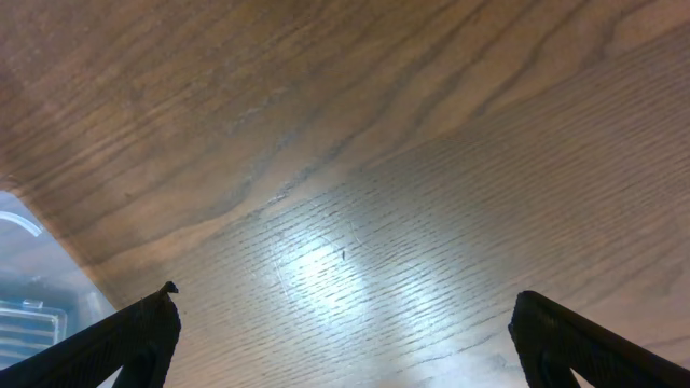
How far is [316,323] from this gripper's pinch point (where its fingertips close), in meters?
0.179

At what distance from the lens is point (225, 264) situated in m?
0.244

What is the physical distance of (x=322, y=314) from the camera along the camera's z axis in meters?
0.258

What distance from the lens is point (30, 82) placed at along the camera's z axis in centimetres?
20.2

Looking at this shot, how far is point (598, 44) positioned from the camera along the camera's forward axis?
0.626 ft

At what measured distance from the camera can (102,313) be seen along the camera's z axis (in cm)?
25.9

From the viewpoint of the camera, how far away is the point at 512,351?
0.268 m

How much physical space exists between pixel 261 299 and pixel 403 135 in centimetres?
15.4

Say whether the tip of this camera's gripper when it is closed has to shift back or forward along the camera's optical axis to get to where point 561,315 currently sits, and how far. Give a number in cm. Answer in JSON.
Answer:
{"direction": "back", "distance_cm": 1.8}

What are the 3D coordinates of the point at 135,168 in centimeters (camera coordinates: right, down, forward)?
(-13.1, -1.5, 22.0)

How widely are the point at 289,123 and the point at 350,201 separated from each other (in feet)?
0.203

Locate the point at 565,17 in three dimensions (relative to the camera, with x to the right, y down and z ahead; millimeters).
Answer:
(120, -94, 186)

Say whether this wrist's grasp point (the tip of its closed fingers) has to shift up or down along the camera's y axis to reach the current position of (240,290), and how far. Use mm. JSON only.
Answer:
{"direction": "down", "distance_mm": 36}

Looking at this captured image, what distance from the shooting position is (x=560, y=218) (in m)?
0.228

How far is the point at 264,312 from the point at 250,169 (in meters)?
0.110

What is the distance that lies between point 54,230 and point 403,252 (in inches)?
9.41

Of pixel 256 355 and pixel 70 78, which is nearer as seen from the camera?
pixel 70 78

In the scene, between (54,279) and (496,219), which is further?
(54,279)

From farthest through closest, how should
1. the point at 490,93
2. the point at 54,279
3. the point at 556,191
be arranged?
the point at 54,279 → the point at 556,191 → the point at 490,93

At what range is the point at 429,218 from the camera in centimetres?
22.9

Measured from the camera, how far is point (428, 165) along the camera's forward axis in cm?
21.7

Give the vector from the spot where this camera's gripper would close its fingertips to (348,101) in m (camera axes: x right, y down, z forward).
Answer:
(0.004, -0.088, 0.109)

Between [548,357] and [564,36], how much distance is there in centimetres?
18.2

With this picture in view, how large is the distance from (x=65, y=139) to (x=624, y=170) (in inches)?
13.70

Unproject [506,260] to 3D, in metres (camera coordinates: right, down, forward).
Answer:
(0.113, 0.047, 0.240)

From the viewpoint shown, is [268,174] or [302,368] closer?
[268,174]

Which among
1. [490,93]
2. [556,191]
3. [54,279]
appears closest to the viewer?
[490,93]
